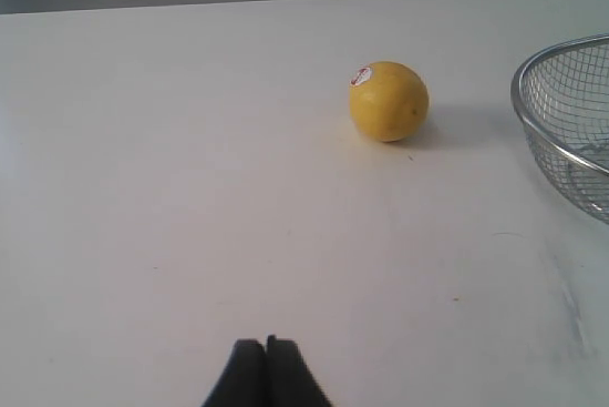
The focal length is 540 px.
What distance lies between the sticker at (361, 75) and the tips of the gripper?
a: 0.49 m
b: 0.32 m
b
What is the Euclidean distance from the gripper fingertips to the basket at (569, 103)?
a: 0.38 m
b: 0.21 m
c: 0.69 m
a
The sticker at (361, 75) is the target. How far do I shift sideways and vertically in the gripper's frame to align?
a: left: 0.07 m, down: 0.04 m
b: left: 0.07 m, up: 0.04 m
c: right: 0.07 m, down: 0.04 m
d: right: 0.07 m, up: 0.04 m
d
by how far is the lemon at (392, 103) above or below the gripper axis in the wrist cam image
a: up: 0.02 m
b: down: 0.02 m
a
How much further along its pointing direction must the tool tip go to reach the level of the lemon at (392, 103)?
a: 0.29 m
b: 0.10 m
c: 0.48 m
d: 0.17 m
a
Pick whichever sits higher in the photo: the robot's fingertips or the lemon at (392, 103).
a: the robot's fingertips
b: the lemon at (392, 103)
b
